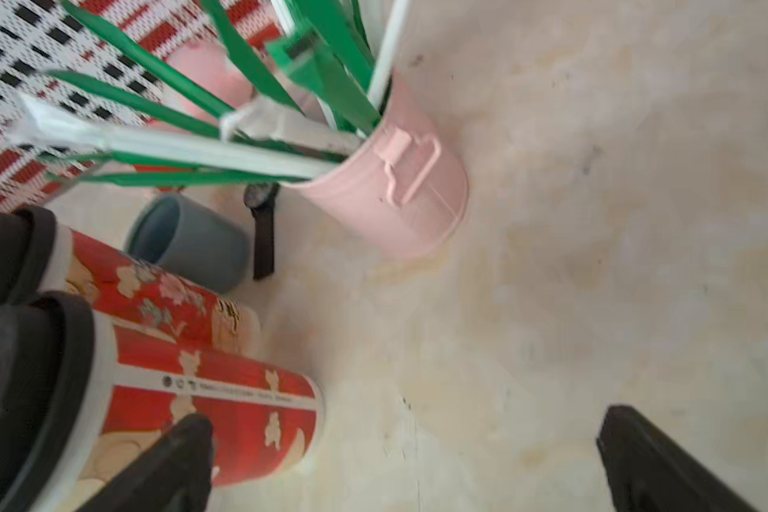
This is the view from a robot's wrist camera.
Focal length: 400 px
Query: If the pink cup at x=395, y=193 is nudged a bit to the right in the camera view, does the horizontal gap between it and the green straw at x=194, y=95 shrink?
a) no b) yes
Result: a
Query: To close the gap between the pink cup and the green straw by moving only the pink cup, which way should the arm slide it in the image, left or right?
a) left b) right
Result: a
